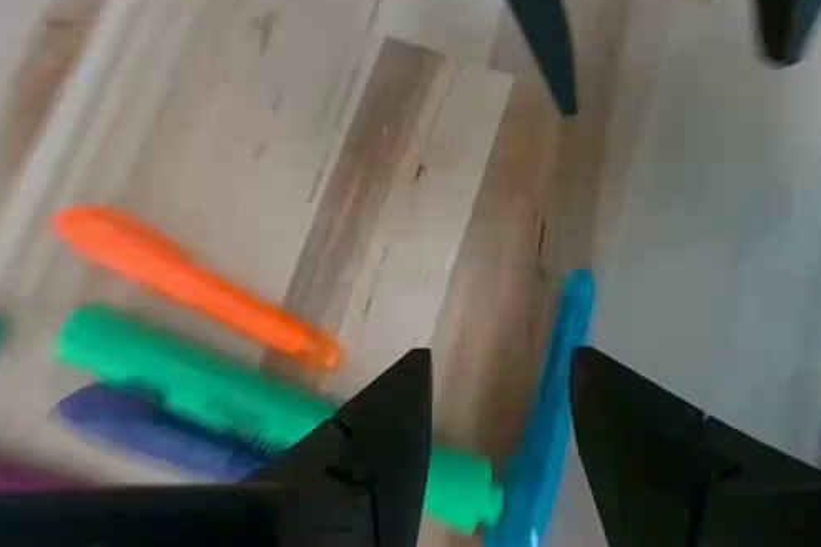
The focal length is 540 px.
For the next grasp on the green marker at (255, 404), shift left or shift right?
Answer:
Left.
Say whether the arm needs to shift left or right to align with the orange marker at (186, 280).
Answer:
Left.
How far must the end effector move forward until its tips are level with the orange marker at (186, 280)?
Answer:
4.1 cm.
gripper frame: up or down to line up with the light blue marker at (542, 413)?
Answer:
Down.
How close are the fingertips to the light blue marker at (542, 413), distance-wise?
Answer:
4.7 cm.
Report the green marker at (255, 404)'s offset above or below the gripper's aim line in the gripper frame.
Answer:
Down 2.4 cm.
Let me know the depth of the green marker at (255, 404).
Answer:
13.7 cm.
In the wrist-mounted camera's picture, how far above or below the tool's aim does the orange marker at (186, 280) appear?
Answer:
Up 0.3 cm.
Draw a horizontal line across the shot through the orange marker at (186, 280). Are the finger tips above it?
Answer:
No.
